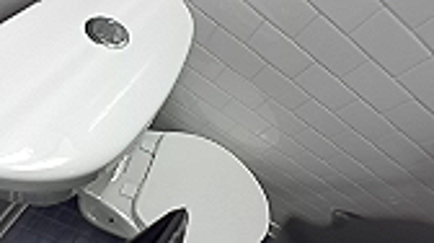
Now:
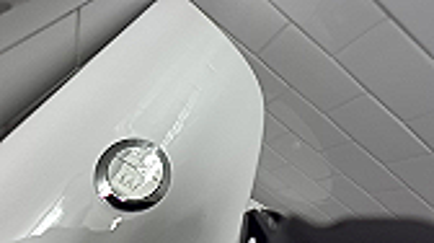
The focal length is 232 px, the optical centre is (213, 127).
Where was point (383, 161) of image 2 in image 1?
[290, 76]
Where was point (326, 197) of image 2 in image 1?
[263, 123]
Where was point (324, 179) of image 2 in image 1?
[258, 106]
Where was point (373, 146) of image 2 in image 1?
[280, 64]
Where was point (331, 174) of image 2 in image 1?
[262, 99]
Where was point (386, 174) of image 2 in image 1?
[294, 88]
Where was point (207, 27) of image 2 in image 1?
out of view
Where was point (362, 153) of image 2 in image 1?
[276, 73]
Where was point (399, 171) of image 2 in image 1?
[301, 83]
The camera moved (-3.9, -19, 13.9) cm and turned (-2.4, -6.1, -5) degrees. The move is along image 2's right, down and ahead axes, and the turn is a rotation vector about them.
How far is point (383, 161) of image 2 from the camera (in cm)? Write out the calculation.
Match in image 1: (290, 76)
Lens distortion: small
Corrected for the turn = (290, 76) rotated by (2.4, 6.1, 5) degrees = (324, 72)
Shift in y = 72 − 161 = -89 px
Pixels from centre = 72 − 127 = -55 px
Depth = (focal length × move down − pixels from centre × move ahead) ÷ shift = (232 × (-19) − (-55) × 13.9) ÷ (-89) = (-4408 − (-764.5)) ÷ (-89) = -3643.5 ÷ (-89) = 40.9 cm
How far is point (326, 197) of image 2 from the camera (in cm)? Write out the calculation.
Match in image 1: (263, 123)
Lens distortion: small
Corrected for the turn = (263, 123) rotated by (2.4, 6.1, 5) degrees = (290, 119)
Shift in y = 119 − 197 = -78 px
Pixels from centre = 119 − 127 = -8 px
Depth = (focal length × move down − pixels from centre × move ahead) ÷ shift = (232 × (-19) − (-8) × 13.9) ÷ (-78) = (-4408 − (-111.2)) ÷ (-78) = -4296.8 ÷ (-78) = 55.1 cm
